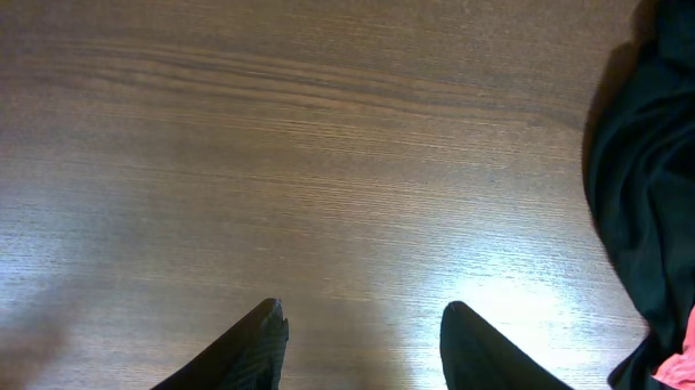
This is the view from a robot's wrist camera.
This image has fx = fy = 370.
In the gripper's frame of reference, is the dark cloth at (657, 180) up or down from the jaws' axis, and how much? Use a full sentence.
The TCP, moving up or down in the end effector's frame to center on the dark cloth at (657, 180), needs to go 6.4 cm down.
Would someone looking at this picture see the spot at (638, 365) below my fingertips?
Yes.
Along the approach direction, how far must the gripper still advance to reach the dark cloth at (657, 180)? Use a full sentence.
Along the tool axis, the dark cloth at (657, 180) sits beyond the tool tip by 23.4 cm.
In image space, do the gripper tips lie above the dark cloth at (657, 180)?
No.
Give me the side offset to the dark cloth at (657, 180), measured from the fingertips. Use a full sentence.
Measured sideways from the fingers, the position of the dark cloth at (657, 180) is 26.6 cm to the right.
